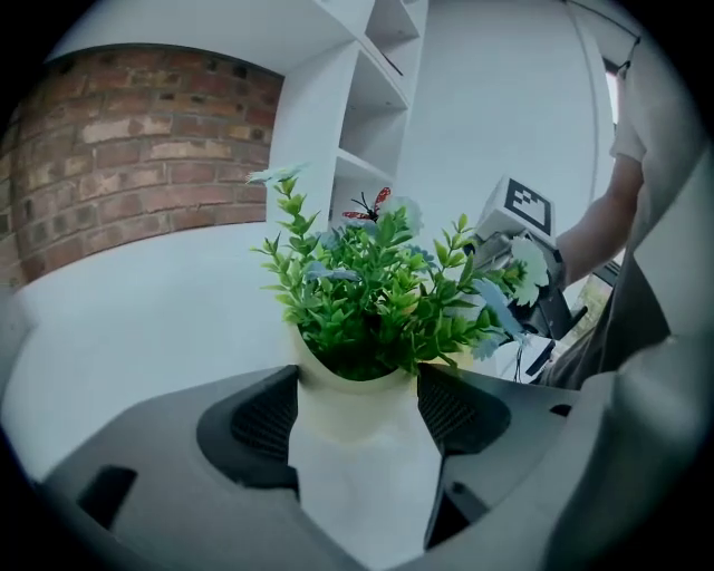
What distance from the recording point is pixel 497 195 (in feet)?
0.384

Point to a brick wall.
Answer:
(134, 156)

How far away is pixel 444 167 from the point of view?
385 mm

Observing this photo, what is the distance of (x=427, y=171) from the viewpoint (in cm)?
41.2

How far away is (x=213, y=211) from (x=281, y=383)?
1.700 ft

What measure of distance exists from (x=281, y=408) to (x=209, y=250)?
0.402m

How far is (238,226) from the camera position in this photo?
1.220ft

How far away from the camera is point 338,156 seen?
0.264 m

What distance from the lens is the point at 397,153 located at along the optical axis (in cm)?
42.9

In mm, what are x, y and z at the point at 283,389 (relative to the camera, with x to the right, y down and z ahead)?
(-35, 50, 68)

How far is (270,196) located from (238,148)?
17.9cm

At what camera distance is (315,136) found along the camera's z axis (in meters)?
0.258

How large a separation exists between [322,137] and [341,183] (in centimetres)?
32.6

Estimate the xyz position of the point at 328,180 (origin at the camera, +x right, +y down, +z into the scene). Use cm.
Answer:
(-5.3, -19.1, 27.6)

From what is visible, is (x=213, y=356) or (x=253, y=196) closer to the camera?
(x=213, y=356)

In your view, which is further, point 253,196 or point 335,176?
point 335,176

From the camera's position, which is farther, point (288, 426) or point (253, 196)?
point (253, 196)

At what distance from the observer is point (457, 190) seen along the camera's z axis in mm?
388

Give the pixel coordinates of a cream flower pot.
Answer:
[351,402]
